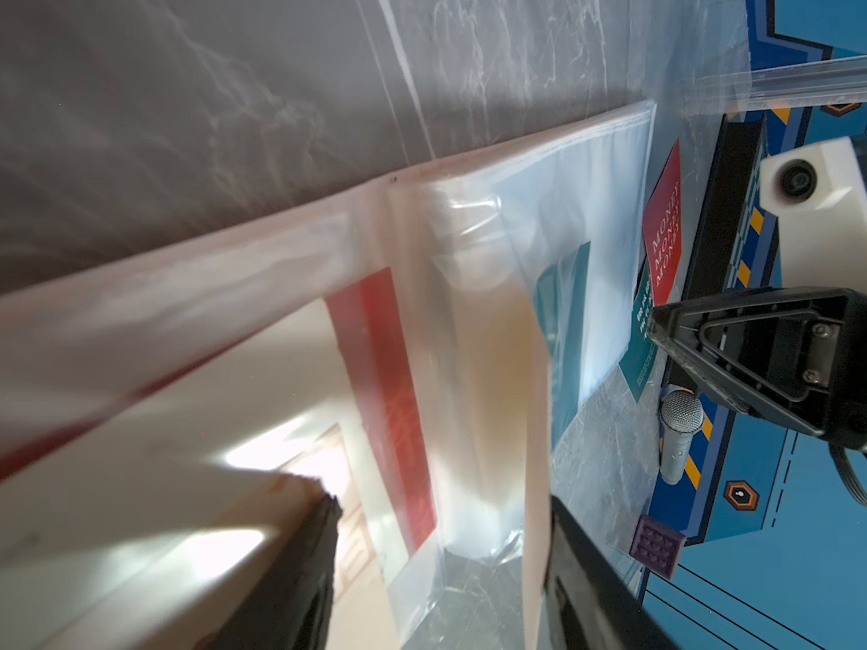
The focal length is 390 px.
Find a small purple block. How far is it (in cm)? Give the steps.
Pixel: (657, 543)
Edge pixels: (645, 565), (667, 526)
Span in the image = √((667 − 645)² + (565 − 526)²) = 45 px
Actual span ≈ 6.0 cm
Depth = focal length × actual span / span in the image = 390 × 6.0 / 45 = 52.0 cm
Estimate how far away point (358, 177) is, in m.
0.102
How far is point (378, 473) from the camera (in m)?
0.119
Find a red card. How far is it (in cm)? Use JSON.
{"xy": [665, 204], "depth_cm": 33.5}
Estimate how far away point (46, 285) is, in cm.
6.3
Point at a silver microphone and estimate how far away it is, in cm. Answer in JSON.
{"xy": [680, 407], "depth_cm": 47.5}
